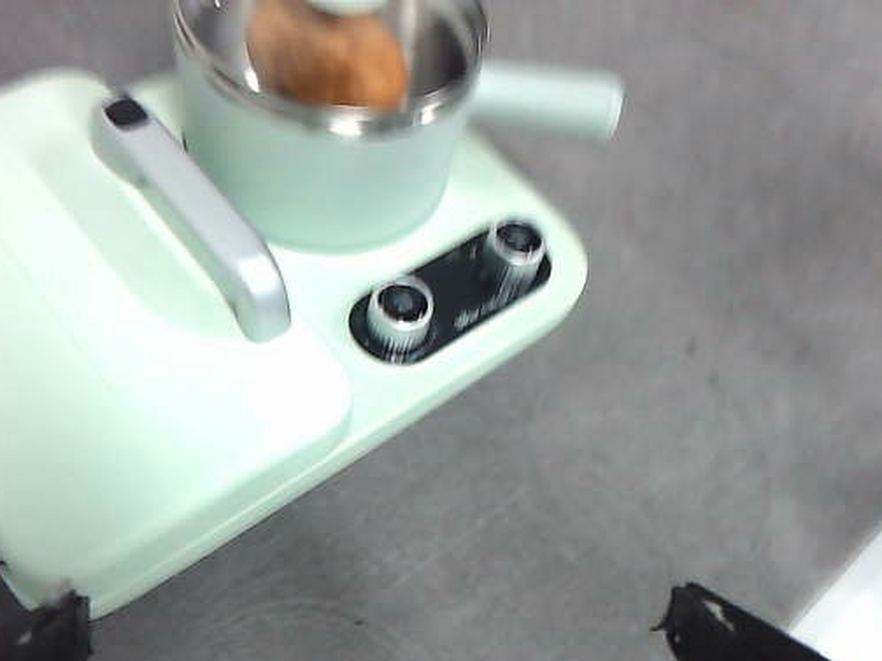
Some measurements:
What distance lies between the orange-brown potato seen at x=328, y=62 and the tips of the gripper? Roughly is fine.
roughly 34 cm
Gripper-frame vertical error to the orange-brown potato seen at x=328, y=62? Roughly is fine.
up: 10 cm
